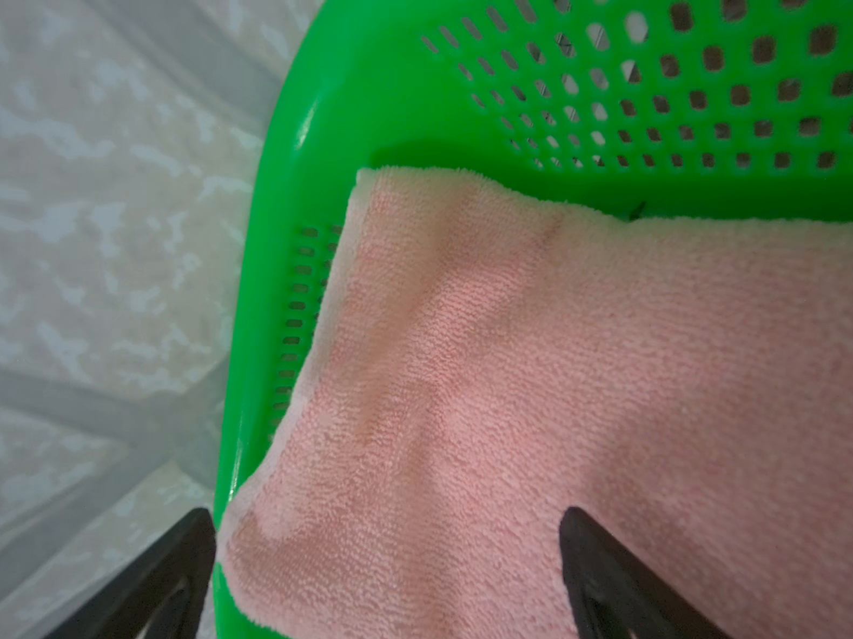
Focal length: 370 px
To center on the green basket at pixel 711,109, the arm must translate right.
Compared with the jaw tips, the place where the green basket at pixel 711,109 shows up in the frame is higher.
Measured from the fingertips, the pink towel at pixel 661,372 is 8.1 cm away.
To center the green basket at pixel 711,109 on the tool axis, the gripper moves 7.5 cm to the right and 9.1 cm up.
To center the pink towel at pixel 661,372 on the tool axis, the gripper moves 7.2 cm to the right and 3.5 cm up.
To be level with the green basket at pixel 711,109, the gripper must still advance 3.2 cm.
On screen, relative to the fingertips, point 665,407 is higher.
